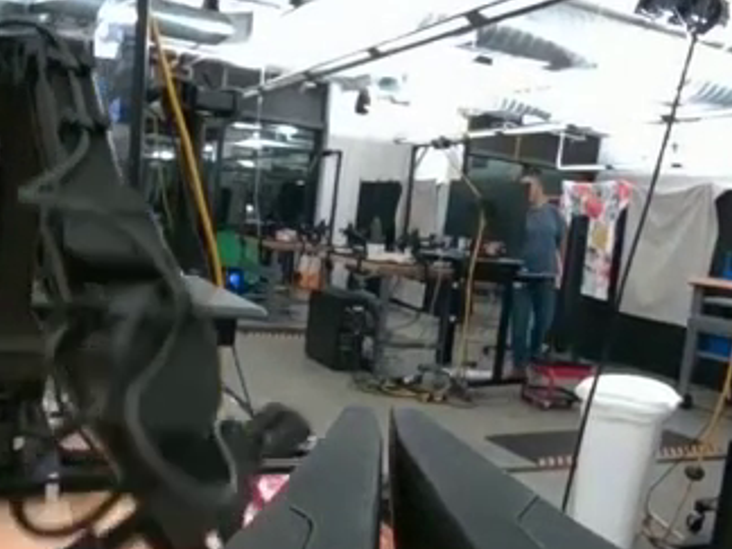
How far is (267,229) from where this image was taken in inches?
215.61

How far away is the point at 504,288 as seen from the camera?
4748mm

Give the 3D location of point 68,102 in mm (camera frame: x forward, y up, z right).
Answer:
(513, 122, -211)

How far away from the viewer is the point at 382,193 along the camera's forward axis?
5294mm

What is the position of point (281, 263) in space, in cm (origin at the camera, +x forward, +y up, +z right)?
(553.4, 8.2, -64.8)

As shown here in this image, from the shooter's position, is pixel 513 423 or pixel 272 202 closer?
pixel 513 423

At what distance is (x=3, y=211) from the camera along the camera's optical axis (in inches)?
23.76

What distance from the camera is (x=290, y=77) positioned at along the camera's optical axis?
17.380 feet

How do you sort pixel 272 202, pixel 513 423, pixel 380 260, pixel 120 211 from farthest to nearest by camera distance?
pixel 272 202
pixel 380 260
pixel 513 423
pixel 120 211

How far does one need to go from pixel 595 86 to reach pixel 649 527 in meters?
3.37

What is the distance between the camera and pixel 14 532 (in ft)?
1.96

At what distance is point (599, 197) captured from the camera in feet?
16.24

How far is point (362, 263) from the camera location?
4816 mm

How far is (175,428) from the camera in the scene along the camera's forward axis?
37.4 centimetres

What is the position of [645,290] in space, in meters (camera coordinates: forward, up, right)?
(5.317, -0.117, 1.967)

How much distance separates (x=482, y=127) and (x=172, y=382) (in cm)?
522.0

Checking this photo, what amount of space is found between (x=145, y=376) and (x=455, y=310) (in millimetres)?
4481

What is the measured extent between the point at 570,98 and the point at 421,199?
4.160ft

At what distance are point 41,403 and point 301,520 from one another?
2.337ft

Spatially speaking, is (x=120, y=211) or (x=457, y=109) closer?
(x=120, y=211)

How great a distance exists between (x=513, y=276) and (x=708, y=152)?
70.03 inches

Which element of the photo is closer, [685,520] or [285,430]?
[285,430]

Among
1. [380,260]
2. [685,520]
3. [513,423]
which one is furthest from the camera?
[380,260]
